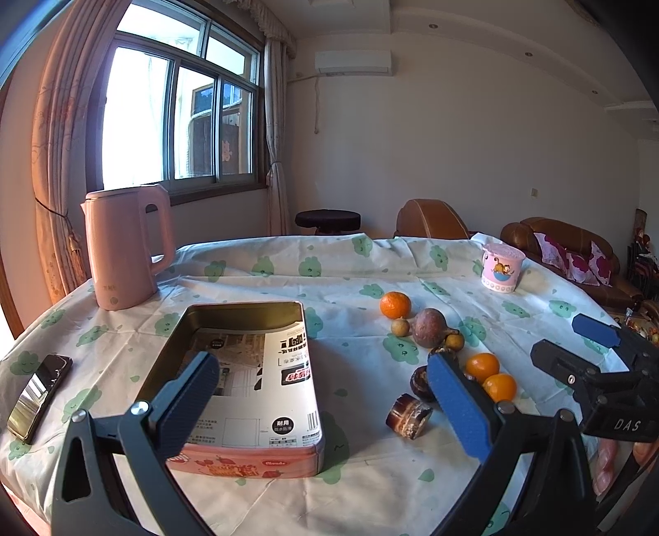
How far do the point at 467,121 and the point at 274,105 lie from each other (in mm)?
1934

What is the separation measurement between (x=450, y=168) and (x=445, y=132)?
385mm

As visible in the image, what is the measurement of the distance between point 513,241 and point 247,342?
103.00 inches

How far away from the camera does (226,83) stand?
1.48m

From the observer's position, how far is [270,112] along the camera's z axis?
6.313 ft

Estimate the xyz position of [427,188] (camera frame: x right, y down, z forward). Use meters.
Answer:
(1.069, -0.948, 2.272)

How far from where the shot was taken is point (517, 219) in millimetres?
2097

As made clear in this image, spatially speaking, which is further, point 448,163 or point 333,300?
point 448,163

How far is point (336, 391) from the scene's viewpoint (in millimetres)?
231

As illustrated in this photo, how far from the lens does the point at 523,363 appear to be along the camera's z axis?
23.6 cm

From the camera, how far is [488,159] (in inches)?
77.28

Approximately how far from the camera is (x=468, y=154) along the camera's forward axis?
2.01m

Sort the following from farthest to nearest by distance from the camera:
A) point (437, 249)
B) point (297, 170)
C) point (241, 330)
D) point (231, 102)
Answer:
1. point (297, 170)
2. point (231, 102)
3. point (437, 249)
4. point (241, 330)

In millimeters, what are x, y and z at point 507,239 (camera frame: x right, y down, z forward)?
(1878, -435, 2021)

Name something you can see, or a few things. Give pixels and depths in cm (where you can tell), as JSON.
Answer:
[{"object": "open pink tin box", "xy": [243, 379], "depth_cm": 23.8}, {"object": "pink kettle", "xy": [124, 243], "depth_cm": 33.3}, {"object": "phone", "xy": [39, 396]}]

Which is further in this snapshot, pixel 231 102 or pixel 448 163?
pixel 448 163

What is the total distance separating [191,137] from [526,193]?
320.2 cm

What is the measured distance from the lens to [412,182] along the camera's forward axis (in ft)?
7.51
